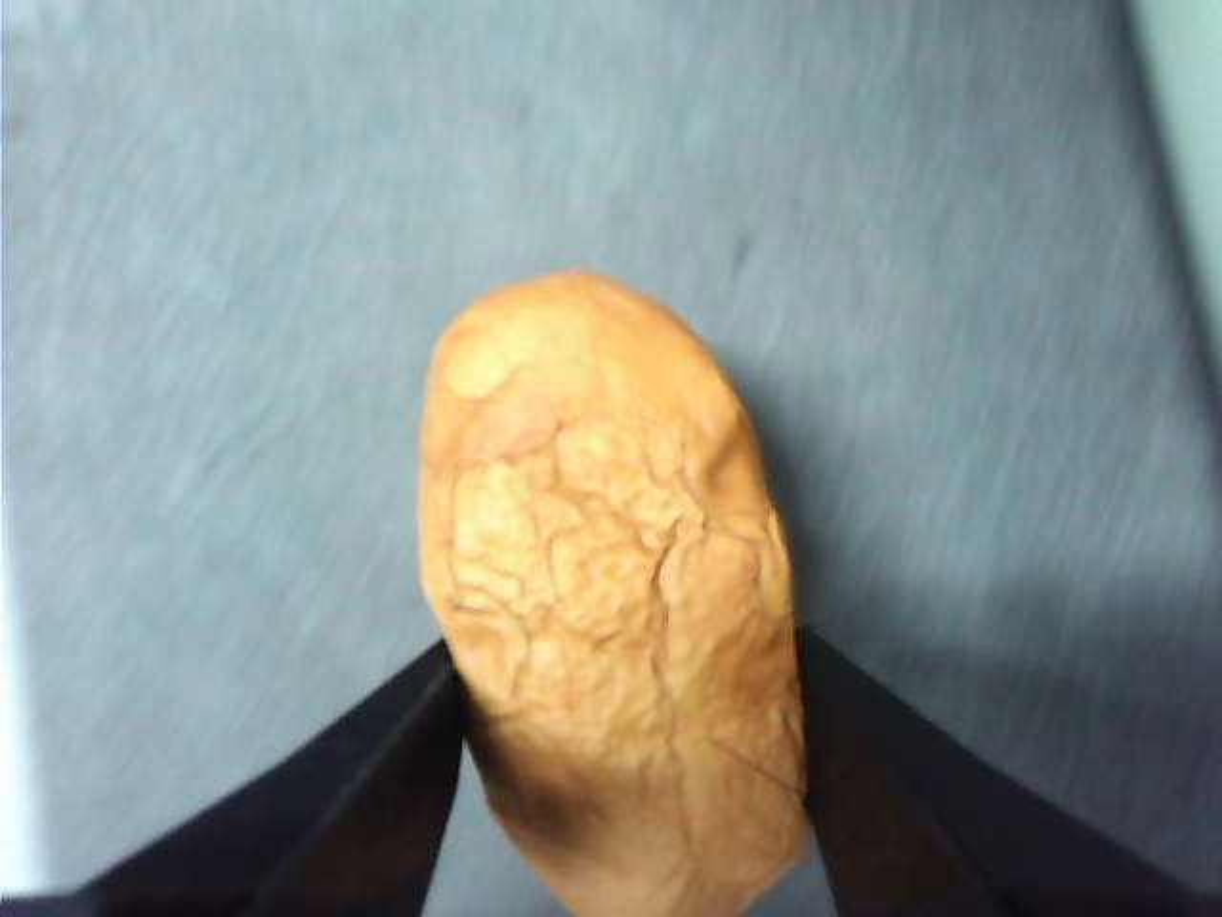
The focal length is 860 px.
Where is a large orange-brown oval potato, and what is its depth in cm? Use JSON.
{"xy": [613, 572], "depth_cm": 9.7}
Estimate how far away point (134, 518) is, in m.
0.15
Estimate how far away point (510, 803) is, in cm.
10.6
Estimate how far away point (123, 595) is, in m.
0.15
